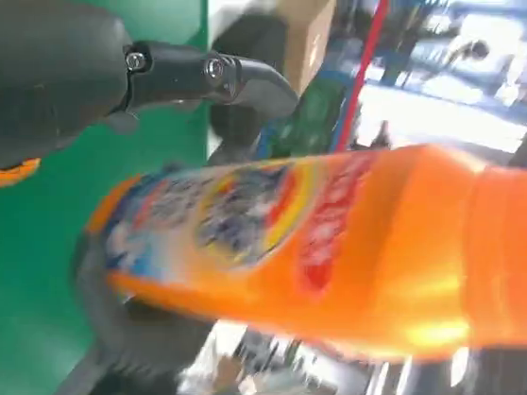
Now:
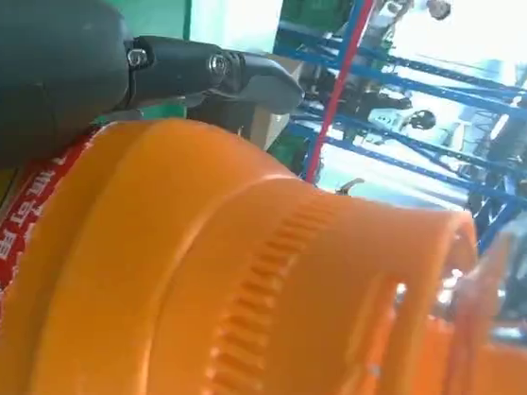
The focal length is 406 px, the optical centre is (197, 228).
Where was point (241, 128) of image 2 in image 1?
hidden
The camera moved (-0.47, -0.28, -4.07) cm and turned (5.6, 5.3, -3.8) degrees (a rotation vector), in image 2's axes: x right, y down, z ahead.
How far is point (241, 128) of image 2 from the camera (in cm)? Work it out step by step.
Match in image 1: hidden, so can't triangulate
Depth by eye ≈ 99.1 cm
